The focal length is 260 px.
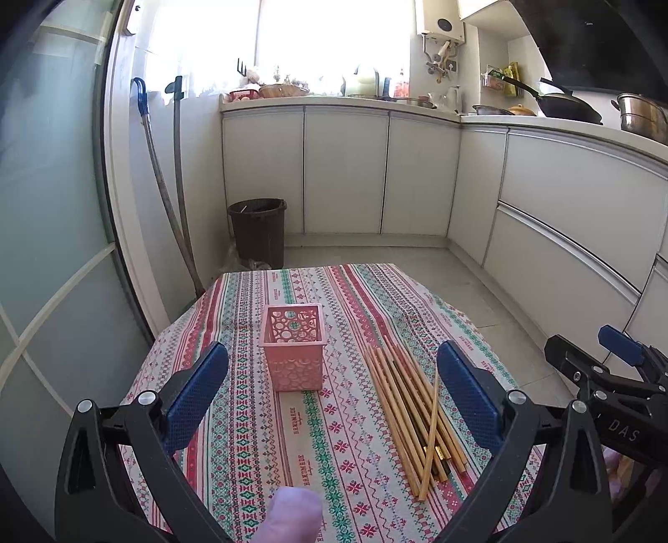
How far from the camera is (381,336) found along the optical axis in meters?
0.43

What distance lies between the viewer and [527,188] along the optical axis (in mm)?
706

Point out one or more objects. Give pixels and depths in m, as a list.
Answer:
- patterned tablecloth (251, 422): 0.277 m
- pink perforated holder (293, 346): 0.278 m
- dark bin (259, 232): 1.004 m

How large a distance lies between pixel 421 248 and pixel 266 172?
3.054 ft

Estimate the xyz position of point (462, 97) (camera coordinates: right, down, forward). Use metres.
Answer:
(0.897, -1.227, 1.326)

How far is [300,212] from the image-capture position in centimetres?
126.6

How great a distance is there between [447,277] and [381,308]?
0.81 meters

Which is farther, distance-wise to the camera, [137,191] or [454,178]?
[454,178]

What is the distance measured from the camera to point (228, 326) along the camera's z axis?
0.44 metres

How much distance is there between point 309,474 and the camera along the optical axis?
0.727 feet

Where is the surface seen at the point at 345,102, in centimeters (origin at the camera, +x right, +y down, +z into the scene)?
(5.4, -77.9, 100.0)

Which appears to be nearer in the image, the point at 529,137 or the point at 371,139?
the point at 529,137

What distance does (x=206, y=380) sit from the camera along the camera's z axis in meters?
0.09

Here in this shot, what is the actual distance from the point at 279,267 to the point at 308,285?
0.63 metres

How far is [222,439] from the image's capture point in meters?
0.25

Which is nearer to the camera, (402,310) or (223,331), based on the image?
(223,331)

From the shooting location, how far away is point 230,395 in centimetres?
31.0

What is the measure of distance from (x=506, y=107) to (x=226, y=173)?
5.840 ft
